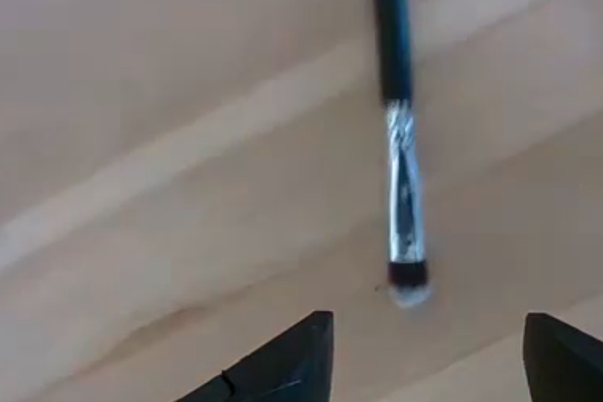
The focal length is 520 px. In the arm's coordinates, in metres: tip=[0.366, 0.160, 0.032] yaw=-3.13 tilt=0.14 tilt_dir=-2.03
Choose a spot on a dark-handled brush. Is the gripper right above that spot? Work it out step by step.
Dark-handled brush: pixel (409, 264)
Going straight down, the gripper lands at: (407, 284)
Gap right in the picture: about 0.000 m
Gap up in the picture: about 0.006 m
Picture right, in the arm's axes = (cos(yaw), sin(yaw)) = (cos(-3.13), sin(-3.13)) = (-1.000, -0.012)
Picture up, in the arm's axes = (-sin(yaw), cos(yaw)) = (0.012, -1.000)
Move = gap right * picture right + gap up * picture up = 0.000 * (-1.000, -0.012) + 0.006 * (0.012, -1.000) = (0.000, -0.006) m
Goal = tip + move = (0.366, 0.160) + (0.000, -0.006) = (0.366, 0.154) m
Distance to move = sqrt(0.000^2 + (-0.006)^2) = 0.006 m
Lined up (within 0.02 m)? 0.006 < 0.02, so yes
